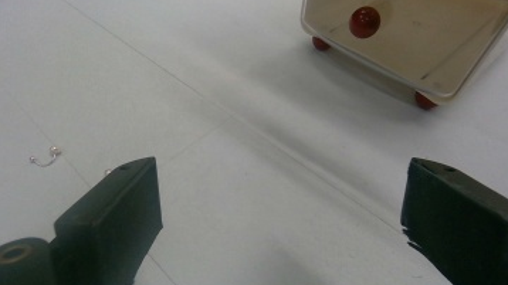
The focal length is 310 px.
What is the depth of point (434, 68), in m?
0.199
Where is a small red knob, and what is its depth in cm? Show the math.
Location: (365, 19)
Edge pixels: (355, 12), (375, 32)
Span in pixels = √((375 − 355)² + (32 − 12)²) = 28 px
Real span ≈ 1.6 cm
Distance from the camera = focal length × real span / span in pixels = 310 × 1.6 / 28 = 17.7 cm
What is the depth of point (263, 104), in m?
0.215
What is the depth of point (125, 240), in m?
0.075
